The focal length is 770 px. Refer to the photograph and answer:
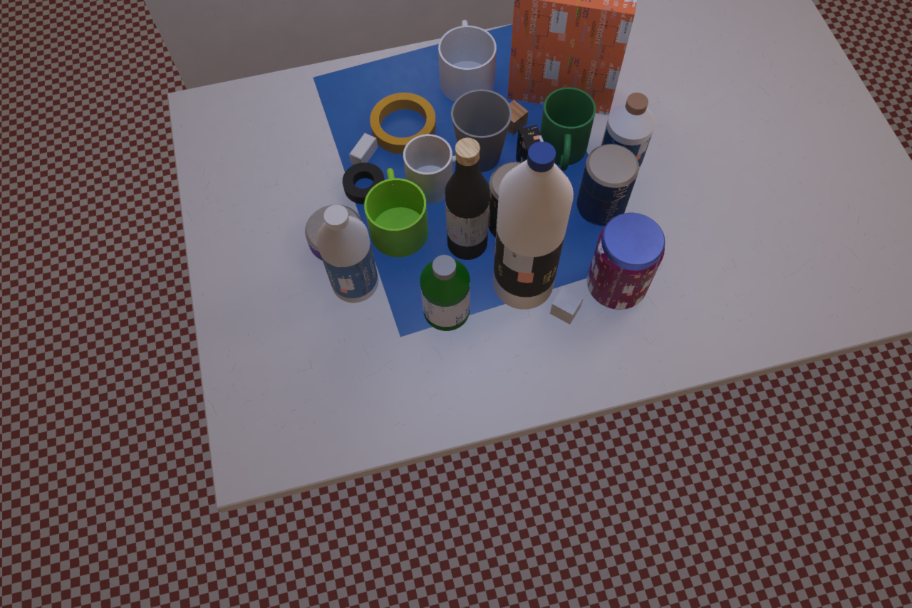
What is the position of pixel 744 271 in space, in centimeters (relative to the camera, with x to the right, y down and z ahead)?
(42.1, -4.7, 112.5)

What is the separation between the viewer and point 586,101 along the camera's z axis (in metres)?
1.163

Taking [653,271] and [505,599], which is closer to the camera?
[653,271]

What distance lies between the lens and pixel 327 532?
5.332ft

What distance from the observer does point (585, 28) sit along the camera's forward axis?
3.601 ft

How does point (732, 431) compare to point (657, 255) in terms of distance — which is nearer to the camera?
point (657, 255)

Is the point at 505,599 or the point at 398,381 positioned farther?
the point at 505,599

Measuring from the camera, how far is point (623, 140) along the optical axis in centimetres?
111.7

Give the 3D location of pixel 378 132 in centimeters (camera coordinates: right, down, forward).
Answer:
(-12.2, -27.1, 121.2)

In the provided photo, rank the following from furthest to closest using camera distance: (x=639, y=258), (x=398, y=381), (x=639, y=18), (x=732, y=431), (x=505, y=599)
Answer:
(x=732, y=431)
(x=505, y=599)
(x=639, y=18)
(x=398, y=381)
(x=639, y=258)

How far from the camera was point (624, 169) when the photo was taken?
107.2 centimetres

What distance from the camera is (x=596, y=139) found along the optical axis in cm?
123.0

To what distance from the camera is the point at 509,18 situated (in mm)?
1575

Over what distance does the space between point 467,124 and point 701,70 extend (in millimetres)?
422

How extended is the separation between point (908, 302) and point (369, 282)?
769mm

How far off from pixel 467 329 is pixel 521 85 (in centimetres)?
42.0

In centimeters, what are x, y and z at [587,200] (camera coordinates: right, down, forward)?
(19.1, -15.1, 111.9)

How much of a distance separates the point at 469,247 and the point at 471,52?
14.92 inches

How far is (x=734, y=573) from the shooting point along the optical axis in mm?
1580

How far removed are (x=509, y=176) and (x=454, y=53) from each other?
0.463 metres

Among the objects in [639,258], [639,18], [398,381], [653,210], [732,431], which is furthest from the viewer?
[732,431]

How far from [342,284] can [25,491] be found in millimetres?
1079

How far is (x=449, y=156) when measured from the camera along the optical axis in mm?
1142
